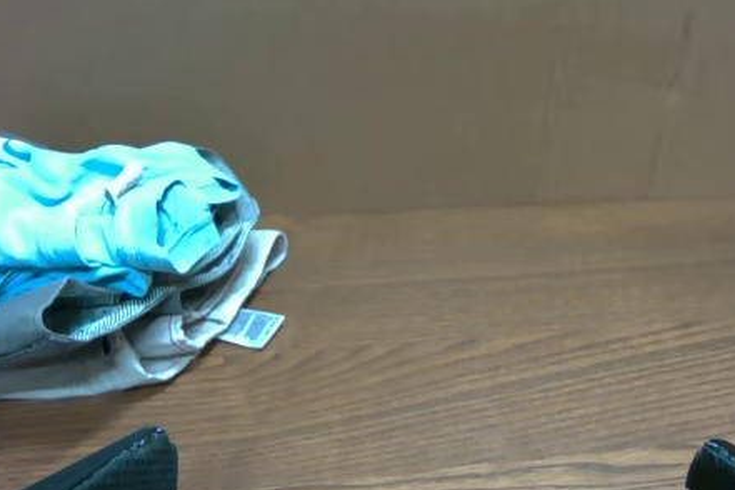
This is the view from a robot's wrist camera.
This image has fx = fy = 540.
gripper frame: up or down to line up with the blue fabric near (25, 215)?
down

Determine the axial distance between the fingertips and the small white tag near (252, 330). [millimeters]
275

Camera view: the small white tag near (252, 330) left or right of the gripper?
left

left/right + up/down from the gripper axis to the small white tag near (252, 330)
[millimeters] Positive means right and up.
-140, -151

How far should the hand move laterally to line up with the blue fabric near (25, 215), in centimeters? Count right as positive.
-24.5

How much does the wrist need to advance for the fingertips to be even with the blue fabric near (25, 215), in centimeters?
22.9

